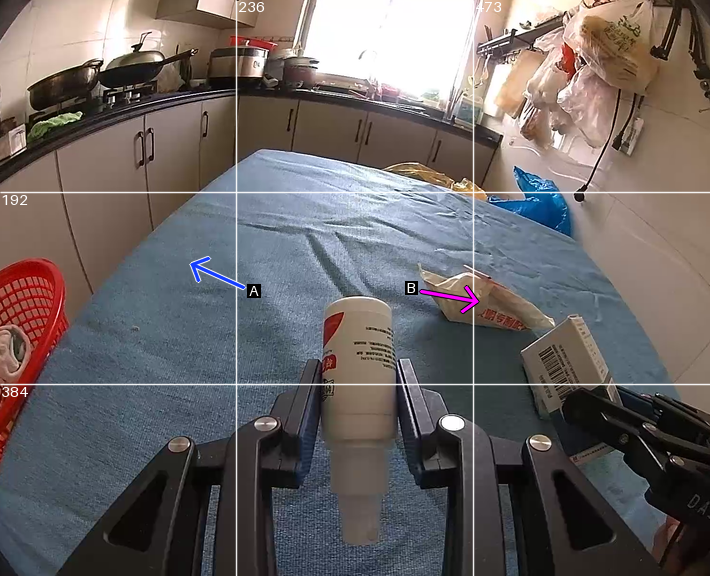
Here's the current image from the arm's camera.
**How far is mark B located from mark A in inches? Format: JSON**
{"result_in": 8.7}

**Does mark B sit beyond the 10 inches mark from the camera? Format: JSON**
{"result": false}

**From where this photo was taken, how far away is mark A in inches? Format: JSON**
{"result_in": 8.2}

